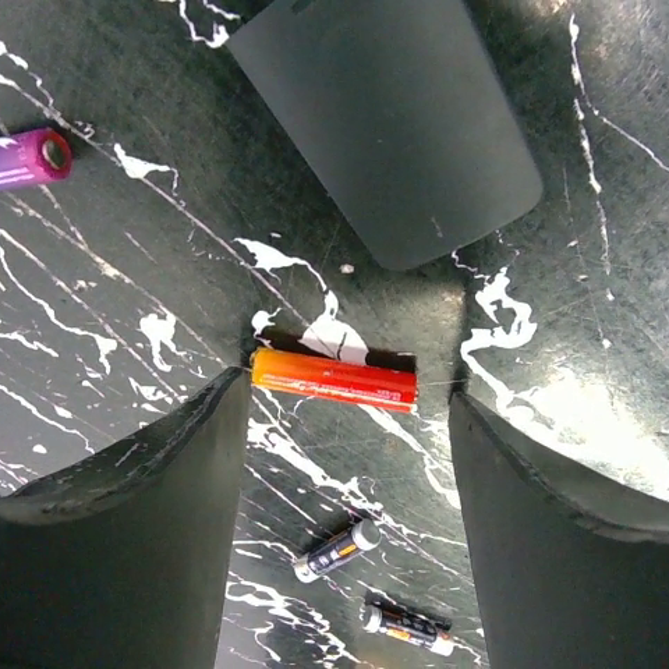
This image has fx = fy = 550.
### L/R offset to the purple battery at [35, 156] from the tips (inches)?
2.4 to the left

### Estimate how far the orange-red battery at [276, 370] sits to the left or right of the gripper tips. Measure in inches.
0.7 to the left

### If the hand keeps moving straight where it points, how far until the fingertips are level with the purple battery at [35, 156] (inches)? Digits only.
0.6

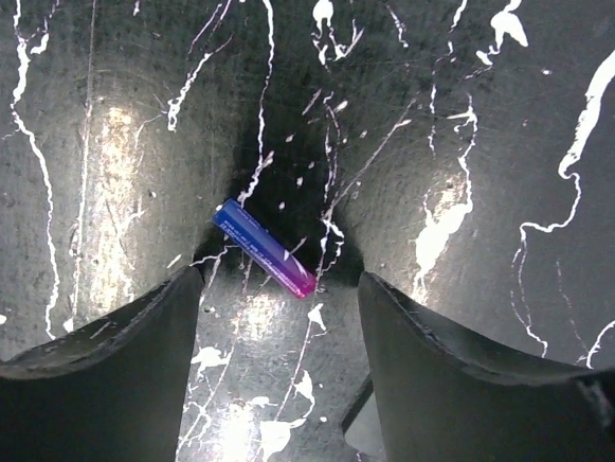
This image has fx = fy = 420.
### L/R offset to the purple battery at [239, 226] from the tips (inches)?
0.5 to the left

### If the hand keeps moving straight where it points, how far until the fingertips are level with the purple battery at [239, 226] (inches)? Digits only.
0.3

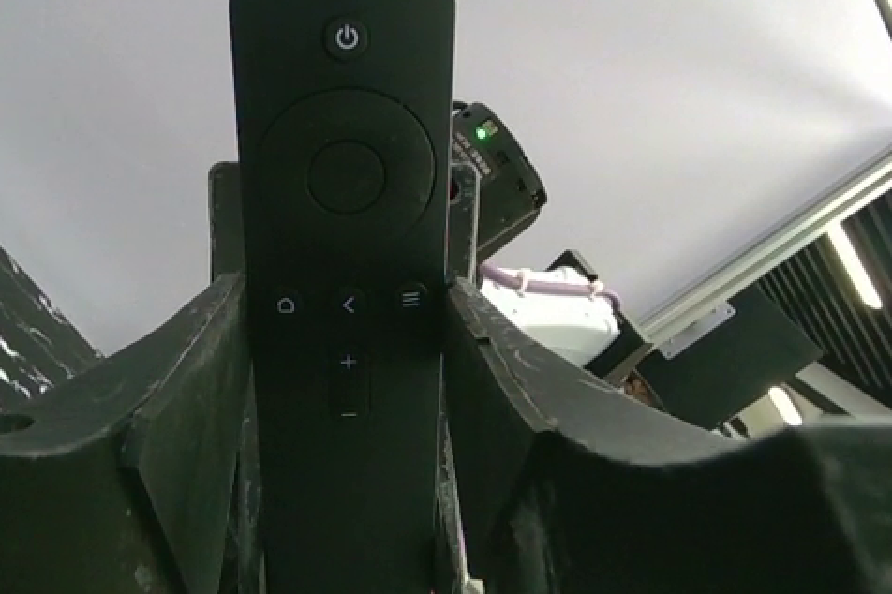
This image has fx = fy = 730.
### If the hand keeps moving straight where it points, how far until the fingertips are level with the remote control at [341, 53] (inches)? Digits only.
0.7

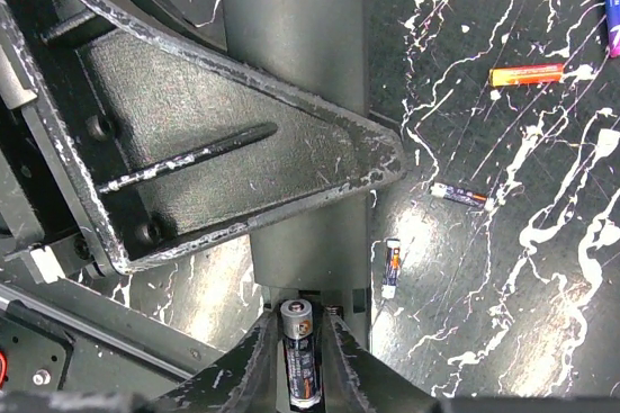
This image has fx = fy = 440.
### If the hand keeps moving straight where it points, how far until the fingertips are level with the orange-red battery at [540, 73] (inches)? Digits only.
7.9

